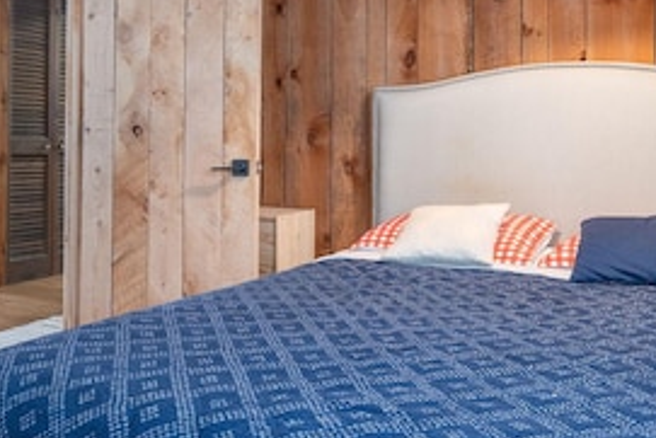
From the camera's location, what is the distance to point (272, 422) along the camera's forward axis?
116 centimetres

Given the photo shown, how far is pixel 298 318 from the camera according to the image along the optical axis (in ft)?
5.92

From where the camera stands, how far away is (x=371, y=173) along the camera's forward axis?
3.37 meters

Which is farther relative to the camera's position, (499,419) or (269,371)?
(269,371)

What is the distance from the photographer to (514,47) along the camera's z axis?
3.05 meters

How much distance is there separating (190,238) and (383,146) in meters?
0.91

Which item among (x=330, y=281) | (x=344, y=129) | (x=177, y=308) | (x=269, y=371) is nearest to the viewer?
(x=269, y=371)

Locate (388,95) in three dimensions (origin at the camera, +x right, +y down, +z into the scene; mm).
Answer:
(270, -549, 3229)

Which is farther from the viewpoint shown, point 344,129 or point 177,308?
point 344,129

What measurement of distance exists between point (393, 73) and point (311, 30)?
1.61 ft

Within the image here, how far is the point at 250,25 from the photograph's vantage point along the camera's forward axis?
2968 millimetres

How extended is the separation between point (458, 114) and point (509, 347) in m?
1.65

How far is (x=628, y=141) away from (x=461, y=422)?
1.90 m

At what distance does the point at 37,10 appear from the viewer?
5445mm

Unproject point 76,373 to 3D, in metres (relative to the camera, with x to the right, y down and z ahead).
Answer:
(-0.44, 0.26, 1.36)

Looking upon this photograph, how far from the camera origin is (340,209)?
3519mm

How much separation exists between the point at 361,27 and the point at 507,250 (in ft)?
4.40

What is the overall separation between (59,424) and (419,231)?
1657 millimetres

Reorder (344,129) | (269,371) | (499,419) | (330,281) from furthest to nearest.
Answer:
(344,129) > (330,281) > (269,371) > (499,419)

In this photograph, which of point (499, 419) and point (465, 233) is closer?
point (499, 419)

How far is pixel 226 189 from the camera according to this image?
9.96 feet

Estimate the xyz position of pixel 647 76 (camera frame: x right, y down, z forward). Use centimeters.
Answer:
(120, -54, 270)

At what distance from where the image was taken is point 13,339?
3927 mm
